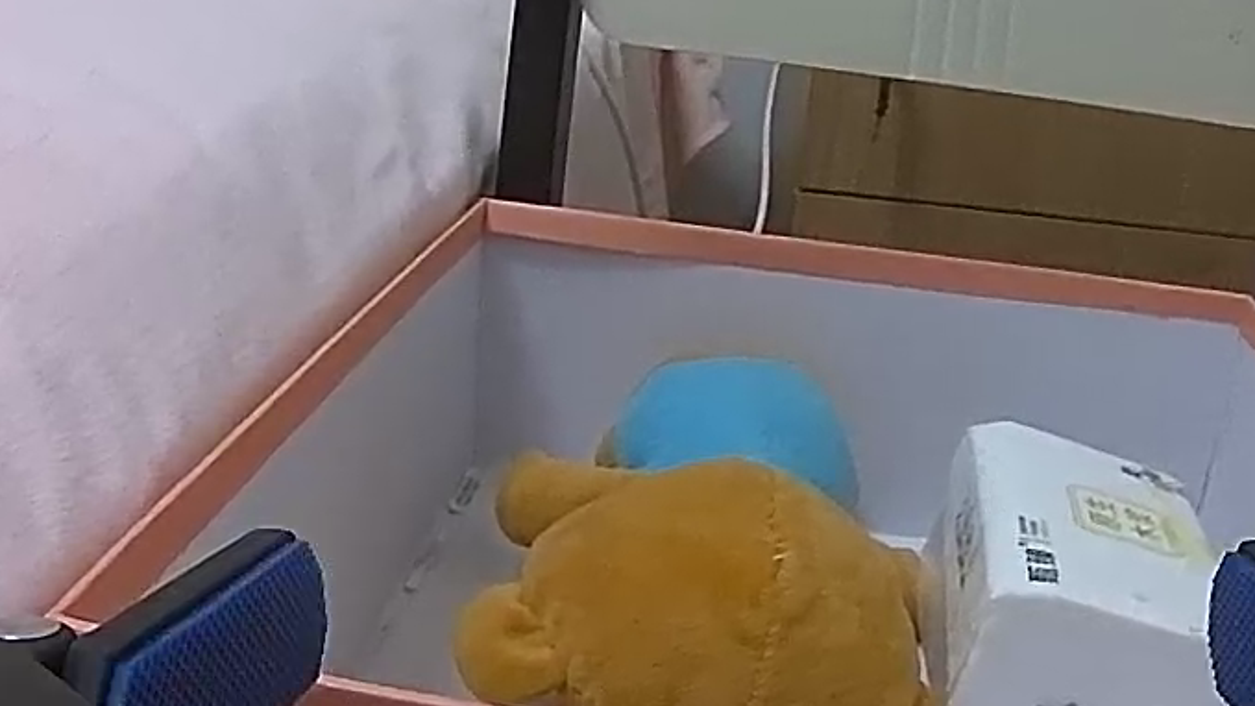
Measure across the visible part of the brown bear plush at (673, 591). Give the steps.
Physical size ~ 11.1 cm
Endpoints: (517, 572), (917, 621)
Apparent size = sqrt((917 - 517)**2 + (621 - 572)**2) = 403 px
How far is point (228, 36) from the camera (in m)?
0.476
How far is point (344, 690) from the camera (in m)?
0.195
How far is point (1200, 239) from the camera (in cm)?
102.4
